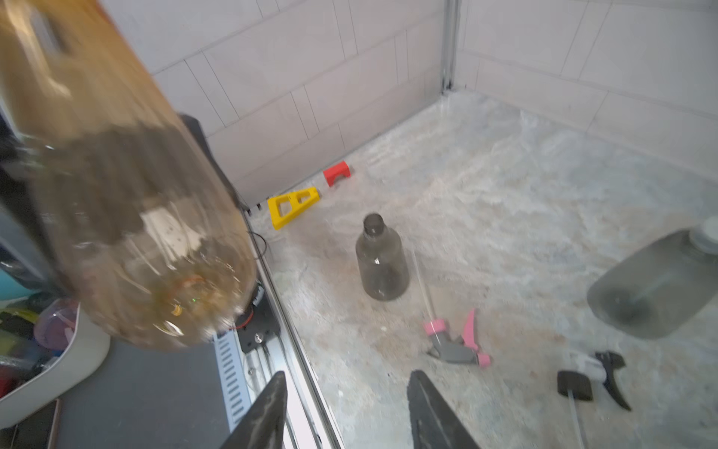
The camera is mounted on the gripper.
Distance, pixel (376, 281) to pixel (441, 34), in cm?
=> 69.4
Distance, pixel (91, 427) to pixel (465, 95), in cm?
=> 104.6
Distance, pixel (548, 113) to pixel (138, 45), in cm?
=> 85.0
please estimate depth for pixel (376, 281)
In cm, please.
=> 39.5
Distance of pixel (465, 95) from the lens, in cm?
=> 69.6
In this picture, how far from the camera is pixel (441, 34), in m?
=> 0.694
